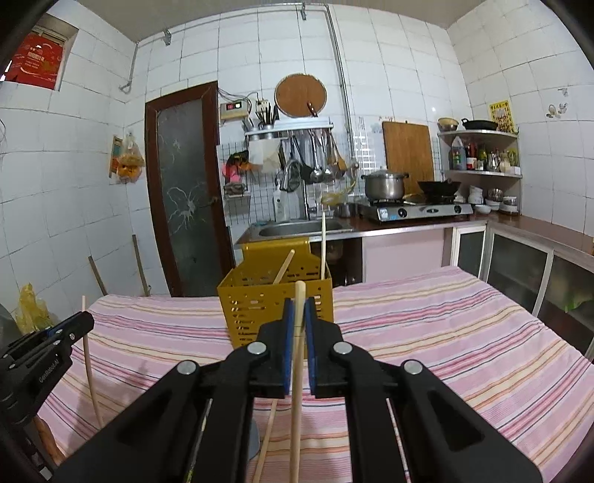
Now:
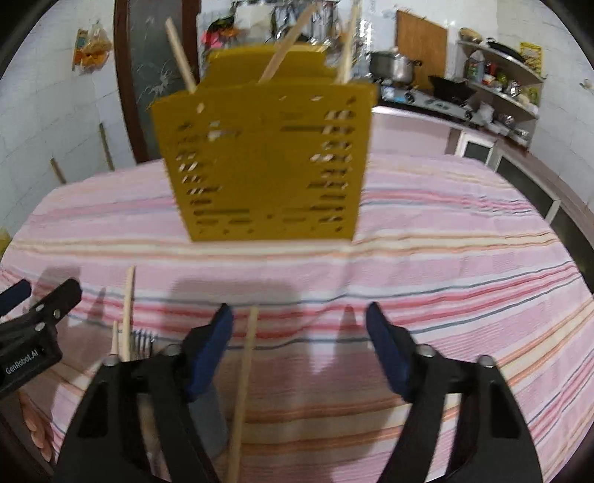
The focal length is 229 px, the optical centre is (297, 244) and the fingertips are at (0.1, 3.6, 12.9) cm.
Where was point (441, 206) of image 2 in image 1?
[402, 323]
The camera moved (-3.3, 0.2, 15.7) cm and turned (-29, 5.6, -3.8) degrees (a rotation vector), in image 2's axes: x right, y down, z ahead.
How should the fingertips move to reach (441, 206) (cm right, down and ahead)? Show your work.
In image 1: (402, 323)
Lens distortion: too large to triangulate
Depth ≈ 23.4 cm
Right of the camera ≈ 17.4 cm
Down from the camera ≈ -4.5 cm
From the fingertips = (right, down, depth) − fingertips = (17.4, -4.5, 23.4) − (0.1, 3.6, 12.9) = (17.3, -8.1, 10.5) cm
Between the fingers? no
